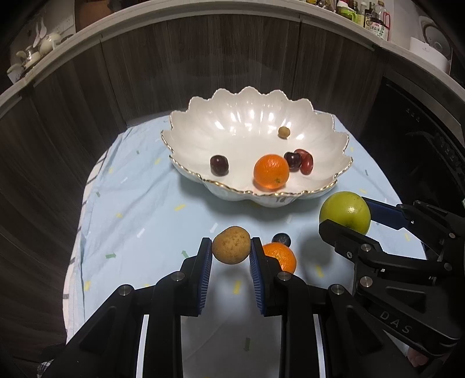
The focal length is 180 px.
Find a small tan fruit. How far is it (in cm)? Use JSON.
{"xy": [231, 244], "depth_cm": 10.9}
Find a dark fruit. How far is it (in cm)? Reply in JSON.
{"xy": [218, 163], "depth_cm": 24.5}
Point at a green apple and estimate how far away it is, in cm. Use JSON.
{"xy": [344, 208], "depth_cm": 11.8}
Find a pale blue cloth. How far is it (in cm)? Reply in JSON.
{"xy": [146, 217], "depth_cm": 22.0}
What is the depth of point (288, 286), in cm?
6.8
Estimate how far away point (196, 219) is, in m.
0.222
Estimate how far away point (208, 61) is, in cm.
40.7
